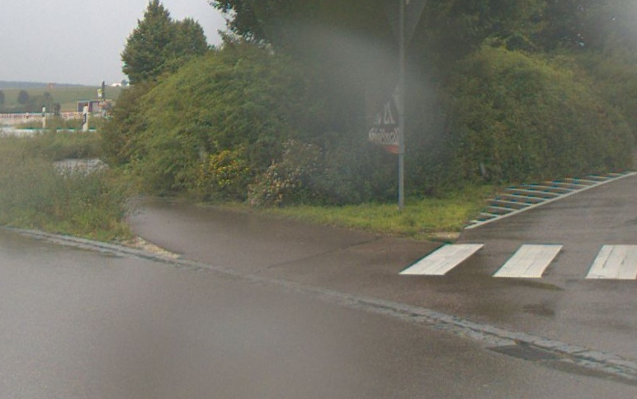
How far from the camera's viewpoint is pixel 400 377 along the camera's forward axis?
24.8ft

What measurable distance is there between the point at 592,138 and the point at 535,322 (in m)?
14.0

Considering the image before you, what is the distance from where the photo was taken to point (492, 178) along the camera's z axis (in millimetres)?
21382

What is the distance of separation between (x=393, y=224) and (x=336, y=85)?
6382mm

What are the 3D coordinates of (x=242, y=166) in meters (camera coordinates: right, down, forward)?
(-1.18, -0.49, 20.75)

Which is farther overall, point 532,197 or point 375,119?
point 532,197

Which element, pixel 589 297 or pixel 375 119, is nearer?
pixel 589 297

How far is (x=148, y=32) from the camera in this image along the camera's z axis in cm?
7455

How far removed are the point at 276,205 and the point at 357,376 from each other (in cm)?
1150

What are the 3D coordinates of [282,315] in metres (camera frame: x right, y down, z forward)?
(-0.27, 0.82, 9.95)

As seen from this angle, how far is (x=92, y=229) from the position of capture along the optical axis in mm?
16180

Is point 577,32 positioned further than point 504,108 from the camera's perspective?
Yes

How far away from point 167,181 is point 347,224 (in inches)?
296

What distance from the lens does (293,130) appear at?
2120 centimetres

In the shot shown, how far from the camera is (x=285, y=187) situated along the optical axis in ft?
63.3

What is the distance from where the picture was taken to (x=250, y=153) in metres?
21.0

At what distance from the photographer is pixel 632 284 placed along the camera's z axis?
11087mm

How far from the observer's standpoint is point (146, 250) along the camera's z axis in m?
14.2

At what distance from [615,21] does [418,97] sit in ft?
57.0

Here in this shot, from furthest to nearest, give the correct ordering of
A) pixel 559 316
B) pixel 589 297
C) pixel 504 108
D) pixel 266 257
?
1. pixel 504 108
2. pixel 266 257
3. pixel 589 297
4. pixel 559 316

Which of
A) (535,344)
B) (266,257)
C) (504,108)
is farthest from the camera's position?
(504,108)

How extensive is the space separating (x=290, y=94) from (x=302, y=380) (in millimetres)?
15008

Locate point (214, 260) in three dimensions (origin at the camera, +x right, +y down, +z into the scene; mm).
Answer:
(-1025, 573, 13190)
